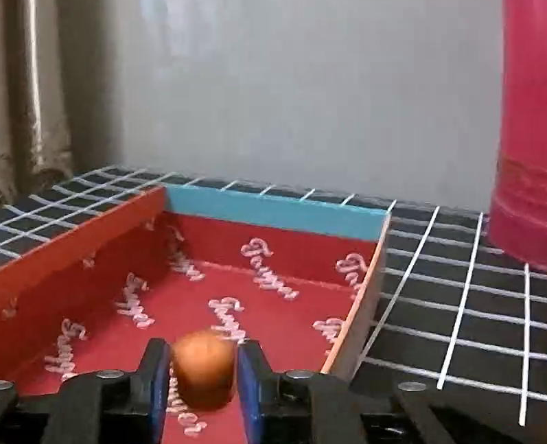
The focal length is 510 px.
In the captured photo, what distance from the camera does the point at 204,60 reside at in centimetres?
61.8

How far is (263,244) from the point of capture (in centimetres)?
35.2

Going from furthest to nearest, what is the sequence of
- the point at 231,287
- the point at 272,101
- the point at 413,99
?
the point at 272,101, the point at 413,99, the point at 231,287

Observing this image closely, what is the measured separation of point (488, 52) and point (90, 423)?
51.7 cm

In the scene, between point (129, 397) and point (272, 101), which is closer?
point (129, 397)

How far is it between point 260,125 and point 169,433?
1.497ft

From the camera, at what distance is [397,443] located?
83 mm

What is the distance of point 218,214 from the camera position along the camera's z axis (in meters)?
0.359

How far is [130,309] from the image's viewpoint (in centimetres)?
30.5

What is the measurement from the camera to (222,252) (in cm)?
36.4

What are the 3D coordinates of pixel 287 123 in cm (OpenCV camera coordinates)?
(1.8, -11.5, 59.5)

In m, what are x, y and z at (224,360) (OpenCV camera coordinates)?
(-0.012, 0.034, 0.124)

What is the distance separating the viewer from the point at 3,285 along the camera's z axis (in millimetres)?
227

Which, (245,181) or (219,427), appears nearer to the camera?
(219,427)

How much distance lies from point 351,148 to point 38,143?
1.359 ft

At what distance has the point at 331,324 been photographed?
297mm

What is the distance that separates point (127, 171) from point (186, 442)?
491 mm

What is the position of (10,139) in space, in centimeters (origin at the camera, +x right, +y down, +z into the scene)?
(-35.6, -11.5, 63.1)

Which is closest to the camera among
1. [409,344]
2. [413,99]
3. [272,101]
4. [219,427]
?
[219,427]

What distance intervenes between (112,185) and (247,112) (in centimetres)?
18.4

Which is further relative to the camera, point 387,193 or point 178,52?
point 178,52

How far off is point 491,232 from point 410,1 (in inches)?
9.93

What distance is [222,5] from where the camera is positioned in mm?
586
